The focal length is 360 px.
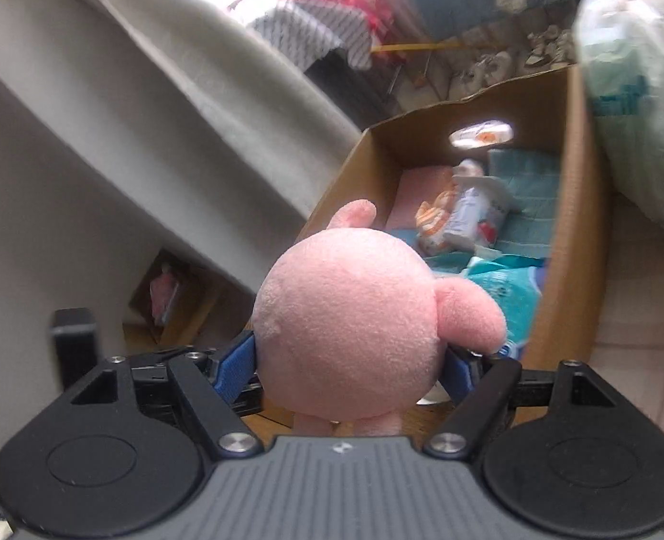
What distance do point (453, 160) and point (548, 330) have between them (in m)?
0.320

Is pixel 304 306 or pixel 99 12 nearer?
pixel 304 306

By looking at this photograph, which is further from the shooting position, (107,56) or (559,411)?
(107,56)

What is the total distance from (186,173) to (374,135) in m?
0.457

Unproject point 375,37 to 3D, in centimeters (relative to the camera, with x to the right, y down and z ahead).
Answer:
(21.4, -116.4, 151.7)

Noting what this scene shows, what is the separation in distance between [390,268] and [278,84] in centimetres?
78.5

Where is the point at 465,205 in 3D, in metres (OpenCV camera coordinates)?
(0.134, -0.064, 0.338)

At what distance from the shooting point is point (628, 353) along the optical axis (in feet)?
0.676

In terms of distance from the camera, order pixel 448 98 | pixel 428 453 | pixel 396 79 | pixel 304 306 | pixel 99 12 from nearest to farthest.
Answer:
1. pixel 428 453
2. pixel 304 306
3. pixel 99 12
4. pixel 448 98
5. pixel 396 79

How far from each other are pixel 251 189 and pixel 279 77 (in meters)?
0.276

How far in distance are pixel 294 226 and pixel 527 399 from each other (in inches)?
32.20

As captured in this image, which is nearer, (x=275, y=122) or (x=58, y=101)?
(x=58, y=101)

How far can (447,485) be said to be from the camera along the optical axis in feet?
0.171

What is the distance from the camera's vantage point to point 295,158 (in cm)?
79.8

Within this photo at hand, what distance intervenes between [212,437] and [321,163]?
84.2 centimetres

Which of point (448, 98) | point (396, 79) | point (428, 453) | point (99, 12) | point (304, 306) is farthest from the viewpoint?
point (396, 79)

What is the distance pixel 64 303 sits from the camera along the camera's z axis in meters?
1.017

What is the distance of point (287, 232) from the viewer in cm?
87.0

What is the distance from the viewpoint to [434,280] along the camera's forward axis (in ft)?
0.400

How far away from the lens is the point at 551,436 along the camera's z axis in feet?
0.191

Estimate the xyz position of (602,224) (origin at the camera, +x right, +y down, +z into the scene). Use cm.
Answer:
(22.1, -3.5, 23.2)

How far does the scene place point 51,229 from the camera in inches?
37.35

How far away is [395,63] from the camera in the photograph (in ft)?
5.133
